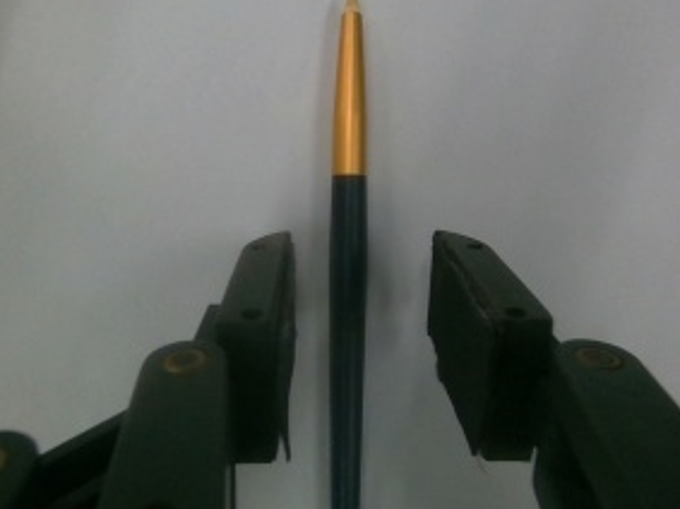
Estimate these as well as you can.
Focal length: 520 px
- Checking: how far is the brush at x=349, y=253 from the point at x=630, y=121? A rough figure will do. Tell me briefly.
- 3 in or so.
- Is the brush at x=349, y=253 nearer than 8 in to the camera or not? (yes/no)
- yes
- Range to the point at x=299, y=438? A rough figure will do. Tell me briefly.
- Close to 4 in.
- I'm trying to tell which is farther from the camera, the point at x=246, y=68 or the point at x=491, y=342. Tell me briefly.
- The point at x=246, y=68, by depth.
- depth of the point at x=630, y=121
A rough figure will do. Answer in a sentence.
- The point at x=630, y=121 sits about 5 in away.
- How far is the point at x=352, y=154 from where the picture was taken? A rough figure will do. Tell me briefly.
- Somewhere near 4 in.
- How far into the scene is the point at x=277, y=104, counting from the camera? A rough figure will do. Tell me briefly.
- About 4 in.
